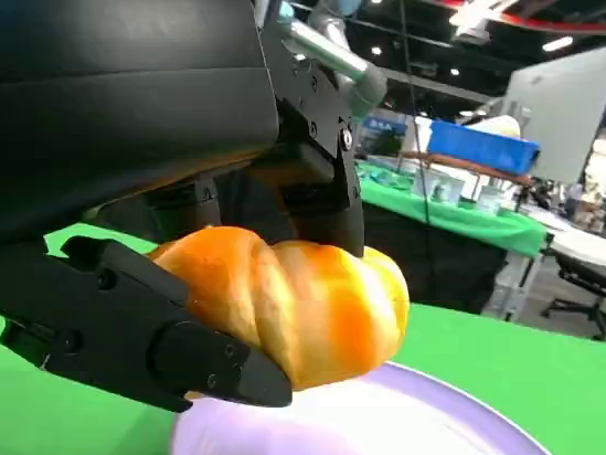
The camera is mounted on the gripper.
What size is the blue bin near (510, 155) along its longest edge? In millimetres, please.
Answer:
229 mm.
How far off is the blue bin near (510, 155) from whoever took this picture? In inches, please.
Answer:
37.5 in.
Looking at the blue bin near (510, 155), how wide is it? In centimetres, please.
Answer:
6.4 cm.
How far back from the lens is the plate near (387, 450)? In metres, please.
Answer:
0.233 m.
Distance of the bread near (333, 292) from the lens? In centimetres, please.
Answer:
13.1 cm.
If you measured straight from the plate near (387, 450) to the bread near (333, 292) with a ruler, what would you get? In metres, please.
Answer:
0.143 m.
